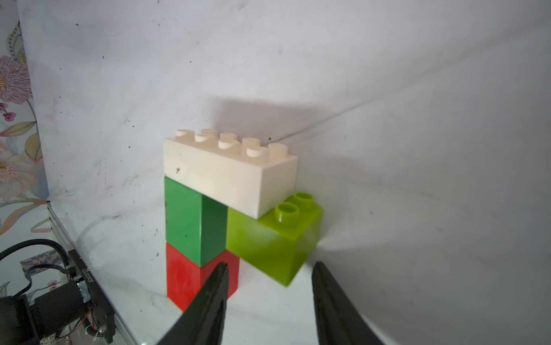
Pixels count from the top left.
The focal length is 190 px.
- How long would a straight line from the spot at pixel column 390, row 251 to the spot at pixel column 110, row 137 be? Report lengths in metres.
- About 0.265 metres.
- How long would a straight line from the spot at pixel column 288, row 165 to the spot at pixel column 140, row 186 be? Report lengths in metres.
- About 0.172 metres.
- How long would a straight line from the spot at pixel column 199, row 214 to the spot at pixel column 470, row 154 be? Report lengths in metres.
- About 0.103 metres.
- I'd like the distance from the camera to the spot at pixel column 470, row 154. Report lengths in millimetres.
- Close to 61 millimetres.
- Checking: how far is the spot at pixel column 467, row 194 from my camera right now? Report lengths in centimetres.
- The camera is 6.2 centimetres from the spot at pixel column 467, row 194.
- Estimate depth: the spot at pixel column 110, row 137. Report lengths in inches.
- The depth is 8.3 inches.
